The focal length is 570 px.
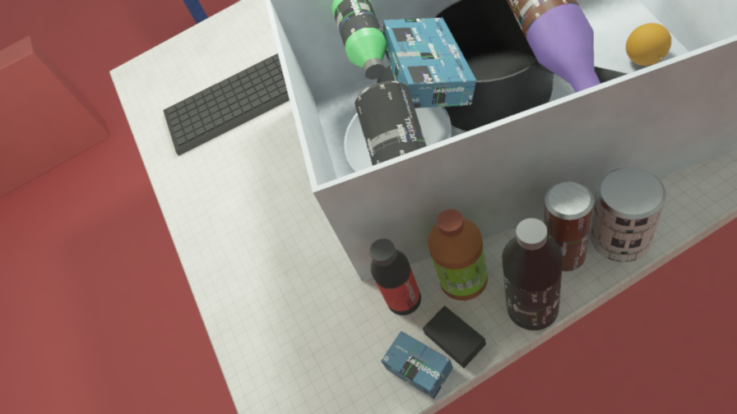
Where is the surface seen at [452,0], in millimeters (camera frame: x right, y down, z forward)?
(140, -345, 949)

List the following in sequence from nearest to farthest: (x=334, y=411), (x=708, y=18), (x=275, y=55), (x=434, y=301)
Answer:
(x=334, y=411) → (x=434, y=301) → (x=708, y=18) → (x=275, y=55)

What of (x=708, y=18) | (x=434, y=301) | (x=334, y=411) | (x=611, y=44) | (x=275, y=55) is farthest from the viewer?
(x=275, y=55)

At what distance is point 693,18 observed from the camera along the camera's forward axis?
2.787 ft

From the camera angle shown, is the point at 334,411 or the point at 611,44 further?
the point at 611,44

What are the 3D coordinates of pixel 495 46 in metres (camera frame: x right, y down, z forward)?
(0.220, -0.279, 0.987)

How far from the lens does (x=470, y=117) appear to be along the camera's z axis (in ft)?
2.860

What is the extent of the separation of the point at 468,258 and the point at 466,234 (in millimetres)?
29

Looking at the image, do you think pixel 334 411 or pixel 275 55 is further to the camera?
pixel 275 55

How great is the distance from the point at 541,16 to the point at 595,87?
0.162 m

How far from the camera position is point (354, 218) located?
2.244 ft

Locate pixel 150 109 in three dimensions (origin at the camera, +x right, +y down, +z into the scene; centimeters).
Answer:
(-43.6, -19.5, 113.8)

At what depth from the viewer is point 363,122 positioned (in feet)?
2.308

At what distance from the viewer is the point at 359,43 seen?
2.648ft

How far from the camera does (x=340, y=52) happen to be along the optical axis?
974 mm

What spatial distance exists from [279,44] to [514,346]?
0.509 m

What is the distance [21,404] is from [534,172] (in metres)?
1.532

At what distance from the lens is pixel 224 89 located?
1.089 meters

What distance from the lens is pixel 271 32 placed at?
1186mm

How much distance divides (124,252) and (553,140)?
1.482m

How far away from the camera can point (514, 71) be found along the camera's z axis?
0.951 meters

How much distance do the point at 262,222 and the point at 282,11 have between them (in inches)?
13.04
